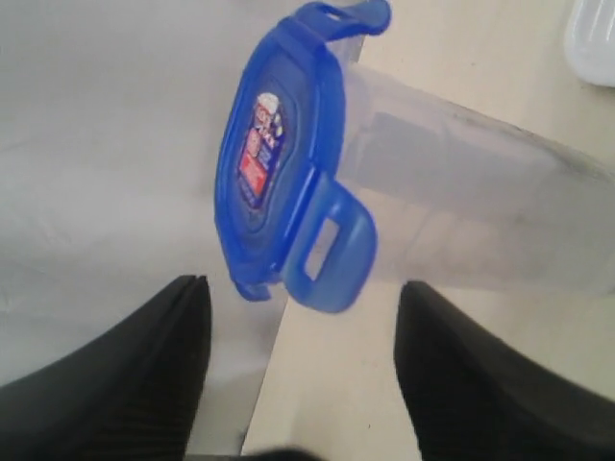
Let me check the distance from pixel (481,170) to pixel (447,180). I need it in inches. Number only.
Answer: 0.6
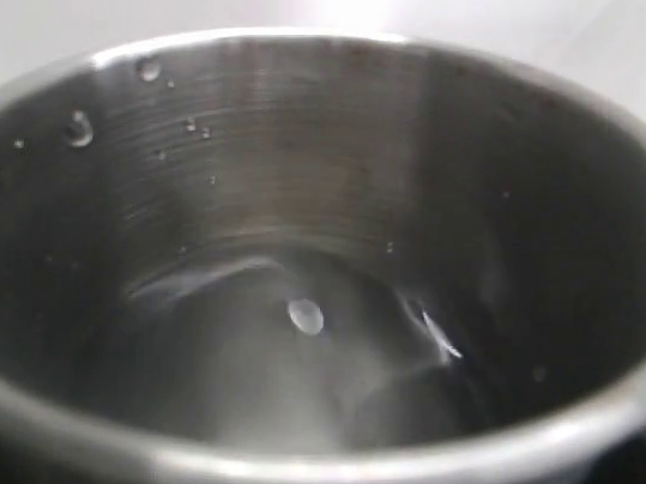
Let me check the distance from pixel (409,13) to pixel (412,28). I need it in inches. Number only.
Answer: 0.2
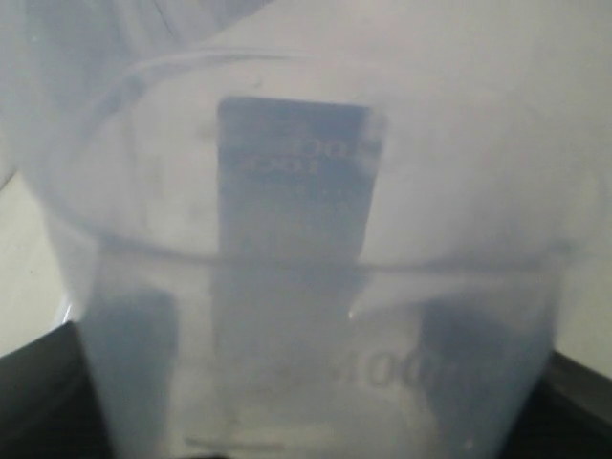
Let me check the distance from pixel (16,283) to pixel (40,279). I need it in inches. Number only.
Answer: 1.3
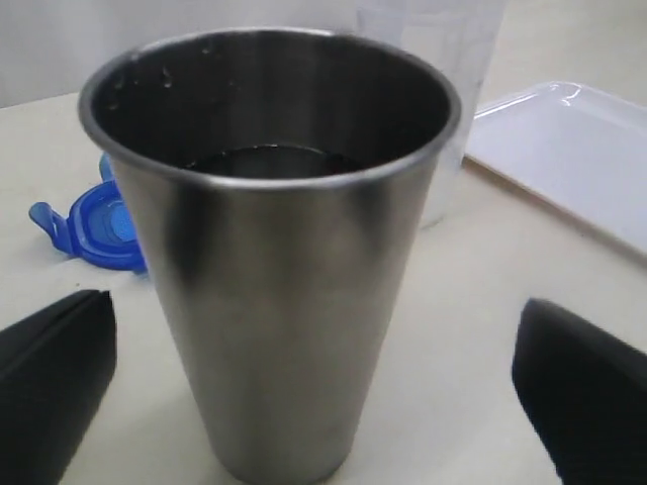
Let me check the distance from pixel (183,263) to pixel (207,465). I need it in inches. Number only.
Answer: 4.6
